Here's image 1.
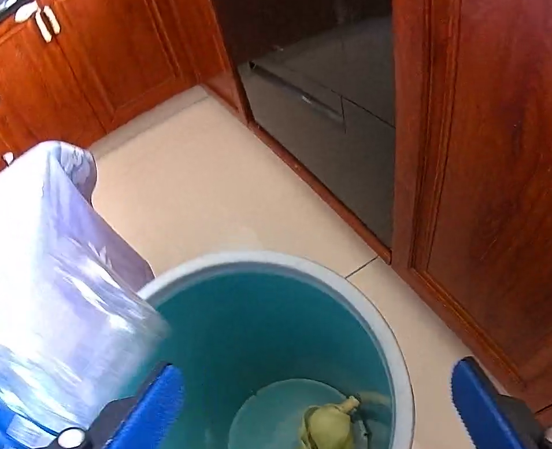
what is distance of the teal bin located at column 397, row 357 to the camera 0.188m
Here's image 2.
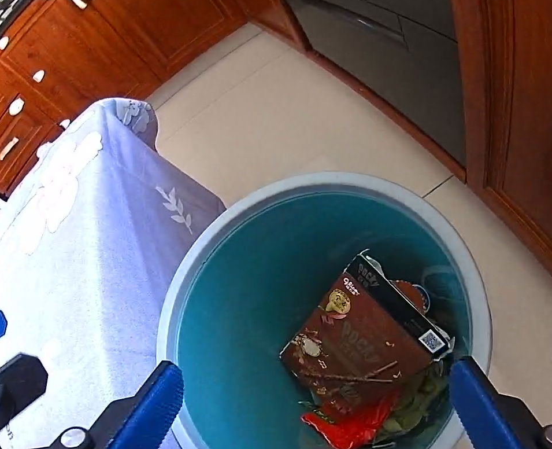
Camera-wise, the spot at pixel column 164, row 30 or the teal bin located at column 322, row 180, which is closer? the teal bin located at column 322, row 180
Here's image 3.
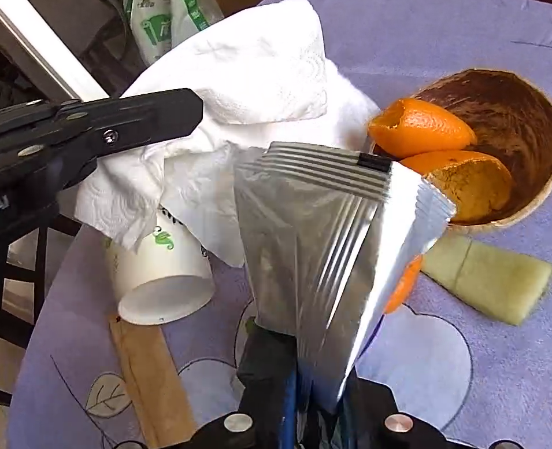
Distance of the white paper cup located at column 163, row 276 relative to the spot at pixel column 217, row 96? 0.082m
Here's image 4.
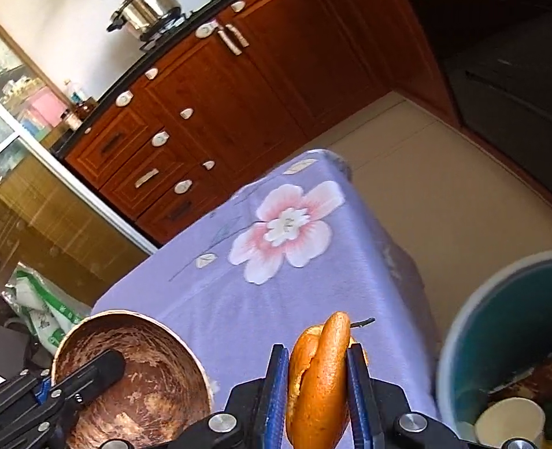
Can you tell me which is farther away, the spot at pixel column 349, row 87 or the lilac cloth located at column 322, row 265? the spot at pixel column 349, row 87
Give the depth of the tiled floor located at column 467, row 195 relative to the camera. 0.897m
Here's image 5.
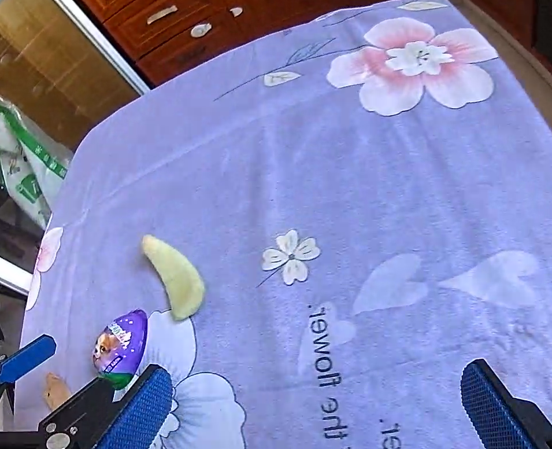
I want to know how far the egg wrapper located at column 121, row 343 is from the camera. 0.247m
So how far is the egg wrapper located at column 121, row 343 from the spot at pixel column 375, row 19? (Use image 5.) 0.413m
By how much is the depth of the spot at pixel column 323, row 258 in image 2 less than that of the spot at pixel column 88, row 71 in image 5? 0.725m
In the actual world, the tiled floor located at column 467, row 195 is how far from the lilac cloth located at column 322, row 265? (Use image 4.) 0.734m
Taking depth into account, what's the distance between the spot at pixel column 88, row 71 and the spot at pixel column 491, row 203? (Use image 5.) 1.286m
